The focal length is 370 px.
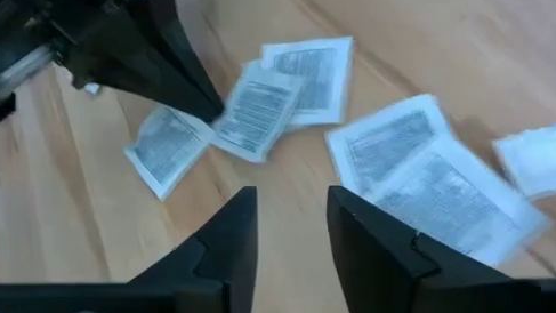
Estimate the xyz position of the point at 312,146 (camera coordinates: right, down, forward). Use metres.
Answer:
(0.017, -0.005, 0.184)

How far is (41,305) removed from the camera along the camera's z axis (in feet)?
0.113

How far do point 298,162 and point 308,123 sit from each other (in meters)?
0.021

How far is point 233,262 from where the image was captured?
64 millimetres

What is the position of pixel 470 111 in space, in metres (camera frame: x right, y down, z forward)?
(0.081, -0.019, 0.159)

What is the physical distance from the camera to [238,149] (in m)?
0.202

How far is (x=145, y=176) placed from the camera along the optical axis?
223 millimetres

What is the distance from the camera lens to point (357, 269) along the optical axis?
3.50 inches

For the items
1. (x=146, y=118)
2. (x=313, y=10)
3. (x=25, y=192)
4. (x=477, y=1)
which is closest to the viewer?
(x=477, y=1)

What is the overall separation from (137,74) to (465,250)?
17.1 centimetres

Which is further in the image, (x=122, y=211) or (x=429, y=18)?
(x=122, y=211)

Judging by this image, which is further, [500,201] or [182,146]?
[182,146]

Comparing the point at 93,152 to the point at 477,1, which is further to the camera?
the point at 93,152

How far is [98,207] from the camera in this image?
23.3cm

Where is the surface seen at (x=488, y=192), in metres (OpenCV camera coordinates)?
(0.081, 0.014, 0.146)

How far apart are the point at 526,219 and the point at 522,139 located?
31 millimetres

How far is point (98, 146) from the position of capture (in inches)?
9.91

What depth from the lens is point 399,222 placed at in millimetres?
85

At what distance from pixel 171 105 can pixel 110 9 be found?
0.202ft

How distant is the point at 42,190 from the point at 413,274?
0.276 metres

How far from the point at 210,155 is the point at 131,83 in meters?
0.059

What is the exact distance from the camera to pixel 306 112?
7.53 inches

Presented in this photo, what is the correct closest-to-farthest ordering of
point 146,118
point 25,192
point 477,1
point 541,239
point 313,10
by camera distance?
point 541,239 < point 477,1 < point 313,10 < point 146,118 < point 25,192
